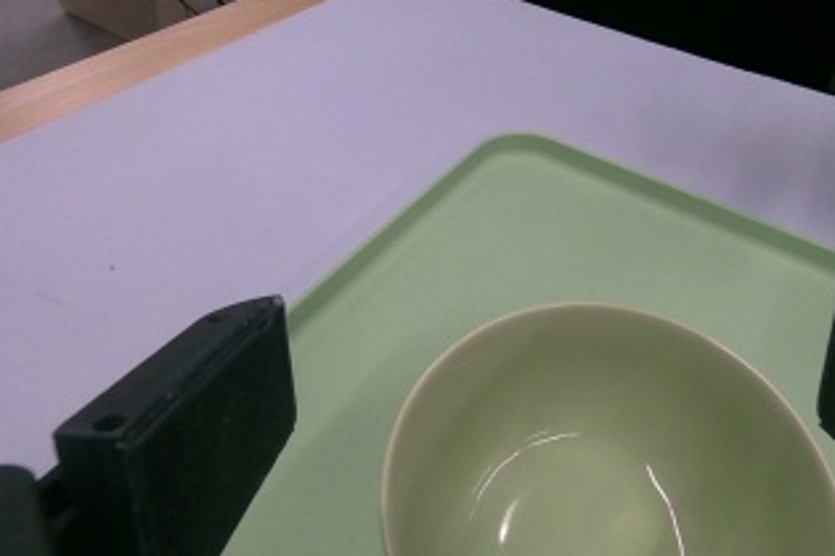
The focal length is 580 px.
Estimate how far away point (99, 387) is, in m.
0.229
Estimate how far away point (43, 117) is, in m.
0.382
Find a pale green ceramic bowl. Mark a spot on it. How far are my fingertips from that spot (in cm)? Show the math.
Where the fingertips would meet: at (545, 321), depth ≈ 11.4 cm
Pale green ceramic bowl: at (616, 464), depth ≈ 22.2 cm
Ahead = object depth − fingertip depth = 22.2 − 11.4 = 10.8 cm
Right of the fingertips ≈ 3.7 cm
Down from the fingertips ≈ 6.3 cm
Straight-line distance = √(ahead² + right² + down²) = √(10.8² + 3.7² + 6.3²) = 13.0 cm
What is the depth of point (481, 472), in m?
0.215
